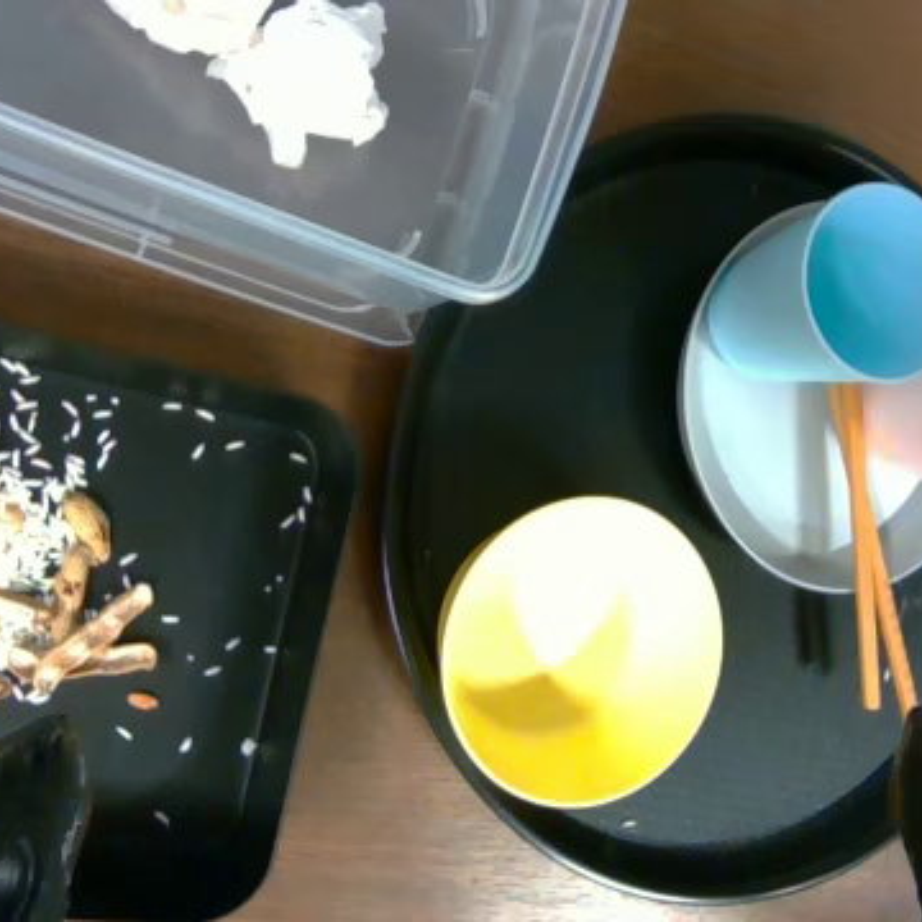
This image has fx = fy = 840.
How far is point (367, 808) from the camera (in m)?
0.34
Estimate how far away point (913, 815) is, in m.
0.09
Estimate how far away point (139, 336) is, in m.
0.31
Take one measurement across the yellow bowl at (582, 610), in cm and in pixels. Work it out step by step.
Physical span ≈ 12.0 cm
Opposite edges: (581, 498), (581, 805)
Span in the image = 805 - 498 = 307 px
